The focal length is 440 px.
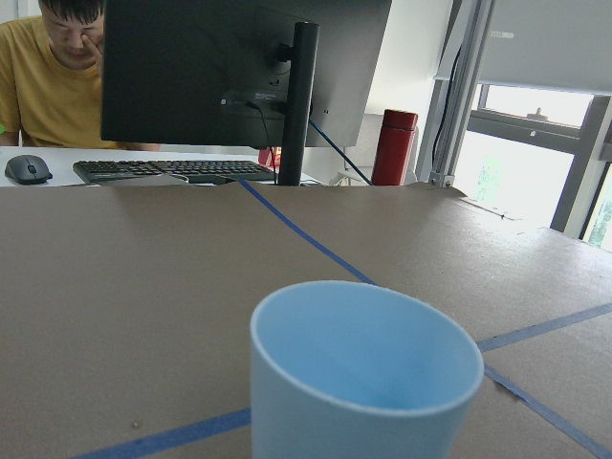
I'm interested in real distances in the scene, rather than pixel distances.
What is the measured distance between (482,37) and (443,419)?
0.71m

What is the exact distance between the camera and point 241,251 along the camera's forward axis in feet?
1.36

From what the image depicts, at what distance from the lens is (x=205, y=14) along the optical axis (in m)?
0.62

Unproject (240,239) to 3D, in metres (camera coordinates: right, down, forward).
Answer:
(-0.066, 0.012, 0.445)

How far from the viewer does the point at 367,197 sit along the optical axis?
676 mm

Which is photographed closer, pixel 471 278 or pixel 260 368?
pixel 260 368

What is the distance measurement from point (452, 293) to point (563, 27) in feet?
6.12

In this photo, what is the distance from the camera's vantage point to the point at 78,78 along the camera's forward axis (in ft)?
3.73

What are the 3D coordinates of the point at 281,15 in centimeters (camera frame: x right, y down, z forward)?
(-3.8, -33.2, 69.1)

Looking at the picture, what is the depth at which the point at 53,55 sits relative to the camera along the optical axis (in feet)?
3.64

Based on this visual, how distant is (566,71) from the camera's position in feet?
5.84

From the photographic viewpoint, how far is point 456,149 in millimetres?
764

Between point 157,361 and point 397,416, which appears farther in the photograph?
point 157,361

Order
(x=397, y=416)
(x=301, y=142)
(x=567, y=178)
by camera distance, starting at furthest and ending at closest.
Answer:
(x=567, y=178) → (x=301, y=142) → (x=397, y=416)

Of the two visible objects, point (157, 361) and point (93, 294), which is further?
point (93, 294)

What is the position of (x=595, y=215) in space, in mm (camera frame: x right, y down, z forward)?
(1262, -53, 1920)

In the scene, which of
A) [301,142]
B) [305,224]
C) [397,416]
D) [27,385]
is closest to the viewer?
[397,416]

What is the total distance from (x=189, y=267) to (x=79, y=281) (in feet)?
0.27

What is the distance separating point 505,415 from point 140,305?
0.785 feet

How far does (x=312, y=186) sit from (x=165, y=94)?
25.3 centimetres

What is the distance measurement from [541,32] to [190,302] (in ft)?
6.78

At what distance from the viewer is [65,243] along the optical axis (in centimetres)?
37.7

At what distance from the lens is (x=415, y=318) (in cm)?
18.8
